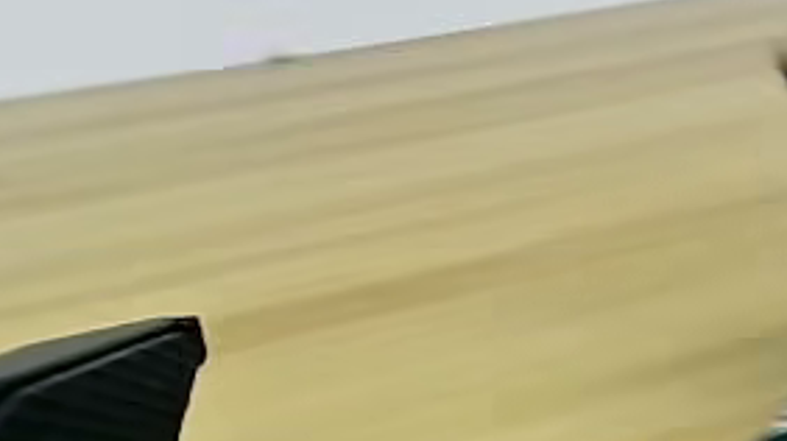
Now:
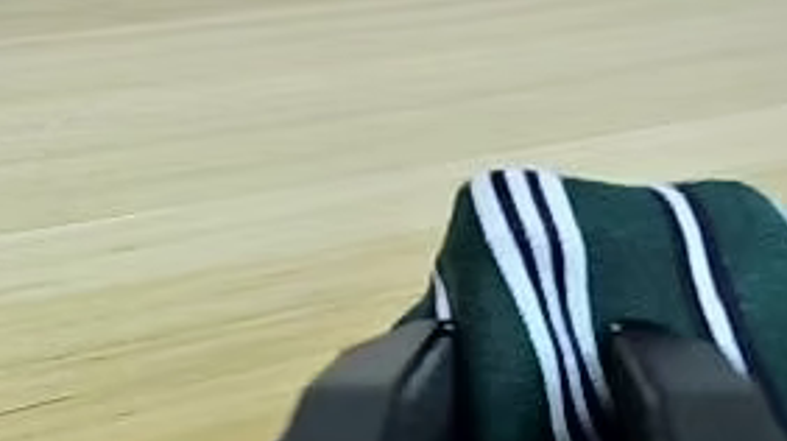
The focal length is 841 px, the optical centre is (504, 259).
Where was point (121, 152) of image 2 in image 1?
out of view
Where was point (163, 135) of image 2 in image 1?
out of view
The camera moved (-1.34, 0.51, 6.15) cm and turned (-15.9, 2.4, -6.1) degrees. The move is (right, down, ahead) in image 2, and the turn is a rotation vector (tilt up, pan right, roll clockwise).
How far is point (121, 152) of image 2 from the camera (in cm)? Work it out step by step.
In image 1: out of view, so can't triangulate
Depth: about 20.5 cm
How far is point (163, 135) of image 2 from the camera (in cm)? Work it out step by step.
In image 1: out of view, so can't triangulate
Depth: about 21.1 cm
